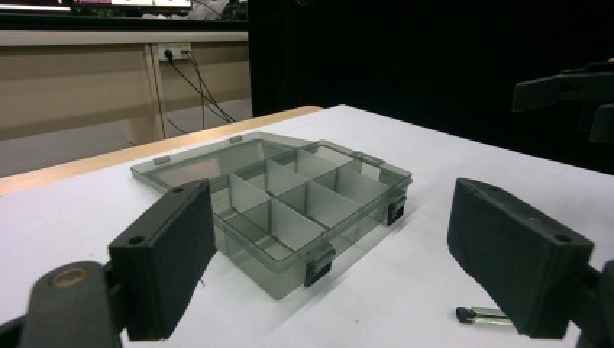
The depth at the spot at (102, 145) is 1503 mm.
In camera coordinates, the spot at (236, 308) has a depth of 221 mm.
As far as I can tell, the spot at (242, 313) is 217 mm from the camera.
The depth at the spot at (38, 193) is 329 mm.
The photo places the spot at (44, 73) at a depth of 1229 mm.
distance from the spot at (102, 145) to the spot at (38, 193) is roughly 1378 mm
